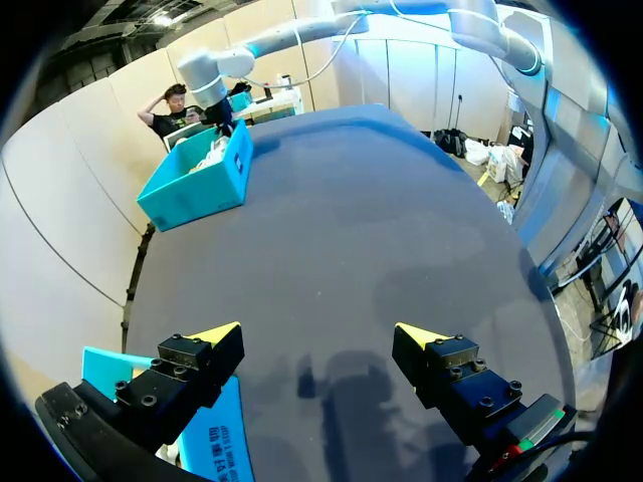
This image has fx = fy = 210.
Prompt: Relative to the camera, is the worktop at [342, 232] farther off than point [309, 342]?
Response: Yes.

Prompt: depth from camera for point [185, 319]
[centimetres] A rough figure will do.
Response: 34 centimetres.

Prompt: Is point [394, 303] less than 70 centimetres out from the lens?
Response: Yes.

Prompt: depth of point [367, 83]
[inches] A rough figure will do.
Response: 65 inches.

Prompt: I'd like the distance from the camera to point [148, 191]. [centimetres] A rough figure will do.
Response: 47 centimetres.

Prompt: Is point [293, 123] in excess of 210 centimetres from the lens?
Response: No.

